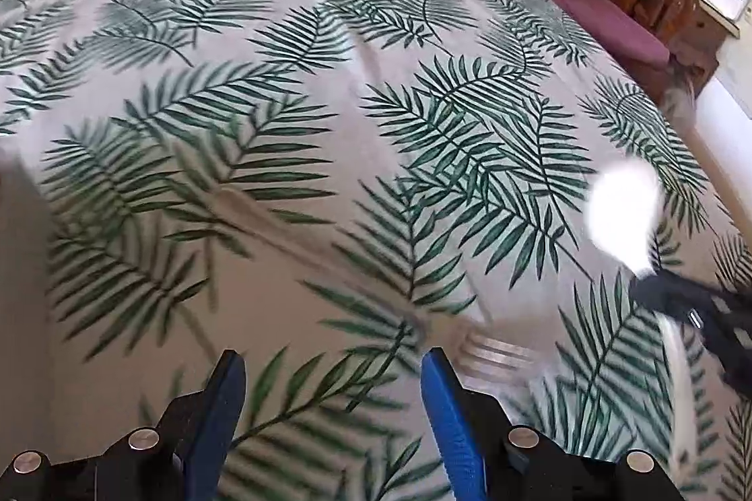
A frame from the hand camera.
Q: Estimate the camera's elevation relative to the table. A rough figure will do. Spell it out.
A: seventeen centimetres
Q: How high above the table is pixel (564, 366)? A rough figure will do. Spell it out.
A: zero centimetres
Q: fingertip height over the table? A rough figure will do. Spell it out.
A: four centimetres
